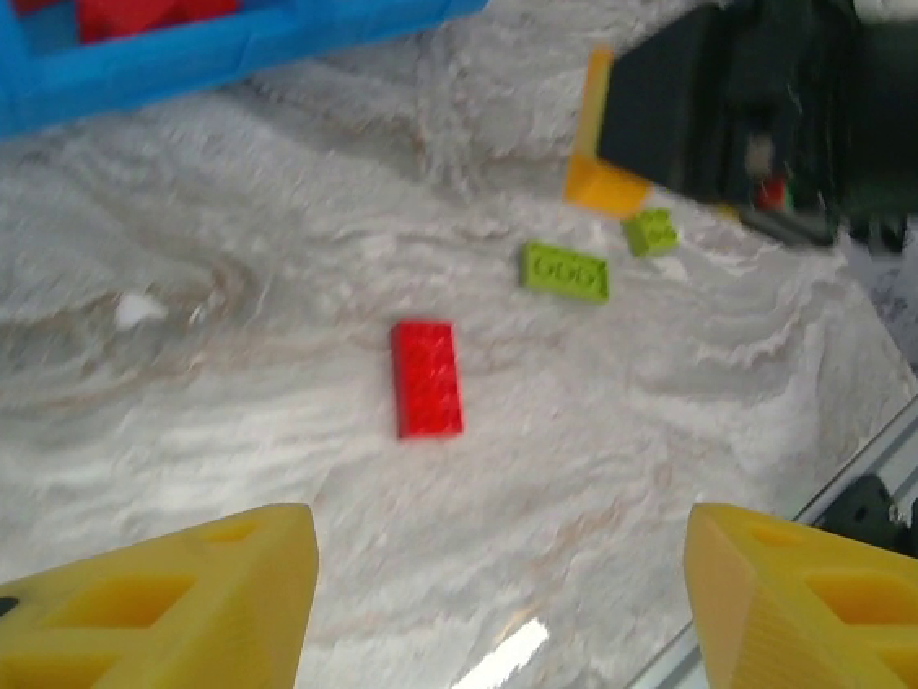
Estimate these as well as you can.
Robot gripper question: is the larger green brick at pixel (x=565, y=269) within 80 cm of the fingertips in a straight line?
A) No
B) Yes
B
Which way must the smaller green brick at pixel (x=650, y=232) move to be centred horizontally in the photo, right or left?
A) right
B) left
B
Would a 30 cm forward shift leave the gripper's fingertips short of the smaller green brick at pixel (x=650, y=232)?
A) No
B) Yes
B
